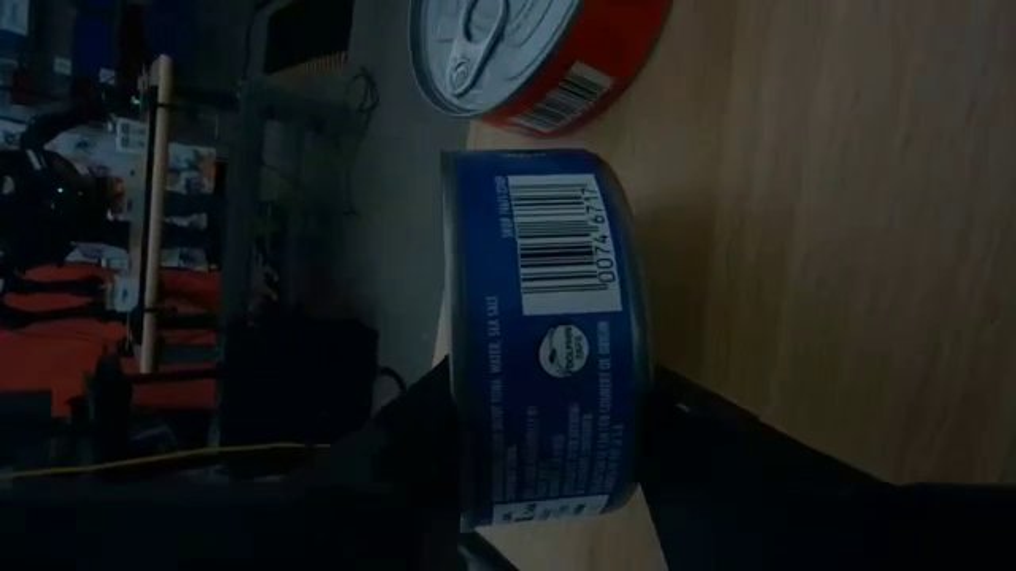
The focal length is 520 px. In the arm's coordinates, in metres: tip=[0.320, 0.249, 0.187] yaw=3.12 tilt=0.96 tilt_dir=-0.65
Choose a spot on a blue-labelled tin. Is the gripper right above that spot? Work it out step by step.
Blue-labelled tin: at (551, 381)
Spot straight below the gripper: (673, 377)
Error right in the picture ≈ 0.019 m, after correcting for the viewing angle (in raw pixels, the point is left of the landing spot)
Error up in the picture ≈ 0.000 m
Picture right, in the arm's axes = (cos(yaw), sin(yaw)) = (cos(3.12), sin(3.12)) = (-1.000, 0.022)
Picture up, in the arm's axes = (-sin(yaw), cos(yaw)) = (-0.022, -1.000)
Move = error right × picture right + error up × picture up = 0.019 × (-1.000, 0.022) + 0.000 × (-0.022, -1.000) = (-0.019, 0.000) m
New position = tip + move = (0.320, 0.249) + (-0.019, 0.000) = (0.301, 0.249) m
Length of the move = √((-0.019)² + 0.000²) = 0.019 m
Lined up (within 0.02 m)? 0.019 < 0.02, so yes
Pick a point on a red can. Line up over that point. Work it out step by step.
Red can: at (527, 64)
Spot straight below the gripper: (673, 377)
Error right in the picture ≈ -0.014 m
Error up in the picture ≈ 0.082 m
Picture right, in the arm's axes = (cos(yaw), sin(yaw)) = (cos(3.12), sin(3.12)) = (-1.000, 0.022)
Picture up, in the arm's axes = (-sin(yaw), cos(yaw)) = (-0.022, -1.000)
Move = error right × picture right + error up × picture up = -0.014 × (-1.000, 0.022) + 0.082 × (-0.022, -1.000) = (0.012, -0.082) m
New position = tip + move = (0.320, 0.249) + (0.012, -0.082) = (0.332, 0.167) m
Length of the move = √(0.012² + (-0.082)²) = 0.083 m
Lined up before moving (within 0.02 m)? 0.083 ≥ 0.02, so no
